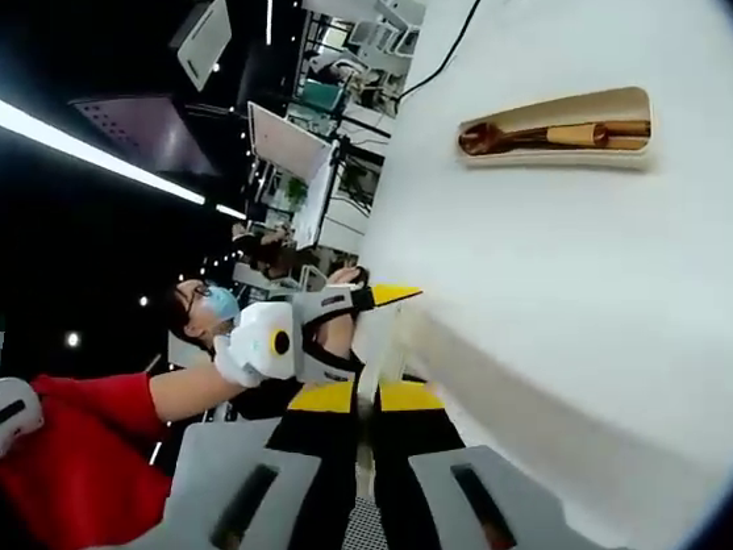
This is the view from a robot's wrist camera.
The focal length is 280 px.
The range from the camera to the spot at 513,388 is 17.3 centimetres.
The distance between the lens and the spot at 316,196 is 71.6 centimetres.
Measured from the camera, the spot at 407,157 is 48.9 centimetres away.
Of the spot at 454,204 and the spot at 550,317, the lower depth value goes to the spot at 550,317.
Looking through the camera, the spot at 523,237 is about 20.2 centimetres away.
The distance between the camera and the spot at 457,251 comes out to 28.8 centimetres.
